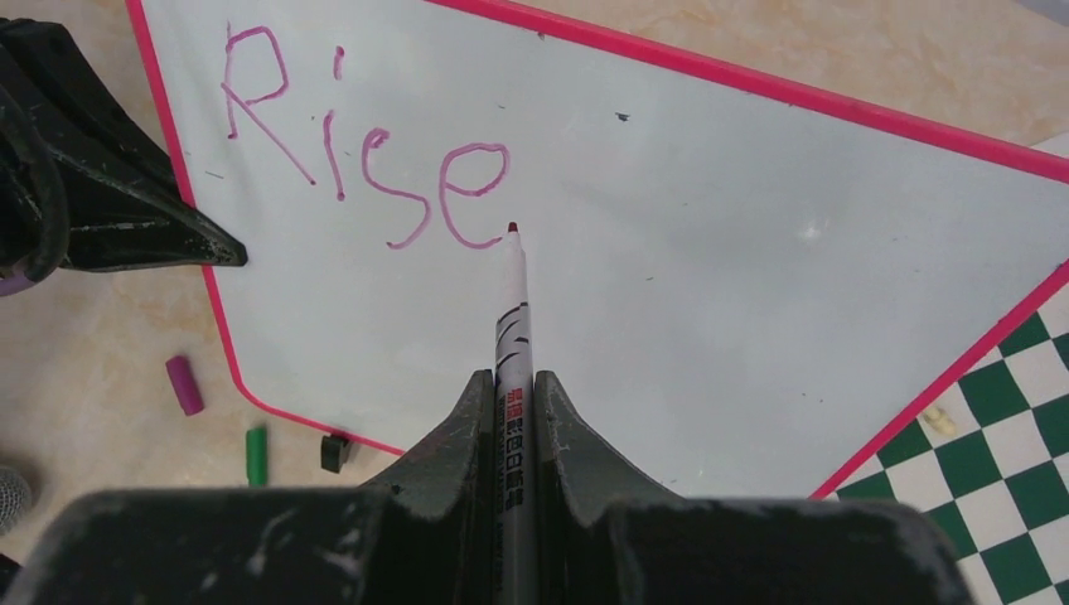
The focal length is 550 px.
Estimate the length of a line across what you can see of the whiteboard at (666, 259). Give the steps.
True span ≈ 34.9 cm
Endpoints: (188, 188), (1028, 313)
Span in pixels = √((1028 − 188)² + (313 − 188)²) = 849 px
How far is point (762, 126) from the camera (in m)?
0.178
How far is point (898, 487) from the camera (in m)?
0.370
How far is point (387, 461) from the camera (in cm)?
37.7
